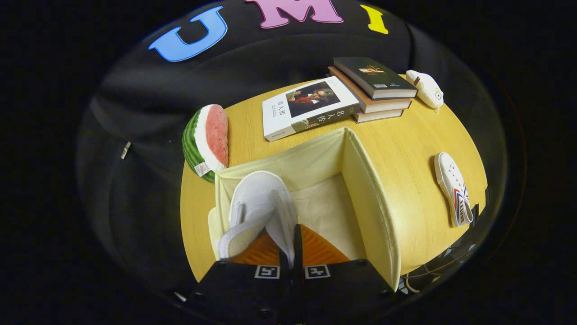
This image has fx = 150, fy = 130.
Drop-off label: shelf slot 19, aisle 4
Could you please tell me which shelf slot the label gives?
The label gives shelf slot 19.
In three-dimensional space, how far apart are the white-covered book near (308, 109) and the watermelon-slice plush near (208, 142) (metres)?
0.31 m
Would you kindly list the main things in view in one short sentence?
I can see a wooden table with books, a watermelon-slice cushion, a cream fabric box, a grey cap-like item, a white shoe and a small white object, with colourful letters behind.
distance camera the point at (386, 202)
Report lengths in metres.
0.13 m
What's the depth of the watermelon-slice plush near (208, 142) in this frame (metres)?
0.38 m
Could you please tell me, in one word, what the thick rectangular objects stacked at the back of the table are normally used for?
Reading
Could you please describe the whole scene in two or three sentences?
A gripper with orange fingers reaches over an open fabric box on a wooden table, with a pale grey item at its fingers. Various everyday items are arranged around the box. The backdrop is dark, with large colourful letters at the top.
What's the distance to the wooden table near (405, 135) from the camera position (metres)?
0.32 m
